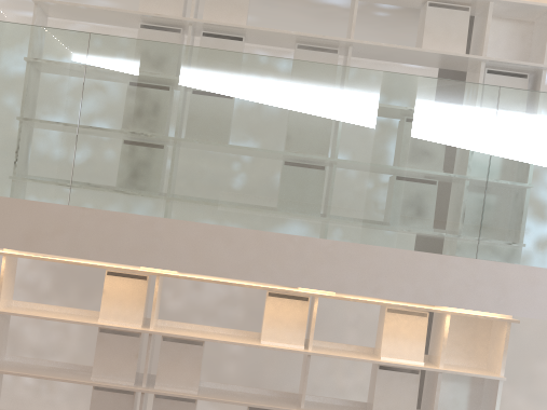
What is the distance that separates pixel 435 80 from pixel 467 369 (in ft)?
6.35

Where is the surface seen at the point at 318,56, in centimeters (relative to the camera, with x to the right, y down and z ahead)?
(25, -83, 545)

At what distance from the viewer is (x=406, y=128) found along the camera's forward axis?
168 inches

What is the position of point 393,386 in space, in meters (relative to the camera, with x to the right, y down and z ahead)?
(0.68, 1.03, 5.39)

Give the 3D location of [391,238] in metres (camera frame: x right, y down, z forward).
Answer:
(0.52, 0.15, 4.25)

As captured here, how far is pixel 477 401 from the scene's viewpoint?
18.5 ft

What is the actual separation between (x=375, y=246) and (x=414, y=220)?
0.25 metres

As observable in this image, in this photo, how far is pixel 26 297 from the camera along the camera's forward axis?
369 inches

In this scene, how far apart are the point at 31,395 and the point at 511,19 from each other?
6024 mm

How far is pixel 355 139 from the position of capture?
4256mm

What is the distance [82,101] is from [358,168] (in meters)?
1.25

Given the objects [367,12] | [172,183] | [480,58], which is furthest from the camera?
[367,12]

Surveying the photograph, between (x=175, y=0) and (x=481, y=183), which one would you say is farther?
(x=175, y=0)

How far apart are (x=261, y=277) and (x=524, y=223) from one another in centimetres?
119

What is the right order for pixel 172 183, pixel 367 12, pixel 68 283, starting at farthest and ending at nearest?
pixel 68 283 > pixel 367 12 > pixel 172 183

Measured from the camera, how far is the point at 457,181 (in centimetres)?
427

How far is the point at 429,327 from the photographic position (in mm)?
6567

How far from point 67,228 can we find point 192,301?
540 centimetres

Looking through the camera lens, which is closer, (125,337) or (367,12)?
(125,337)

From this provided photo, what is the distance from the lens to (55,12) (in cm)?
551

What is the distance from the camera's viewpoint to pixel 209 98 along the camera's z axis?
424 centimetres

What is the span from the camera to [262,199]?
423 centimetres
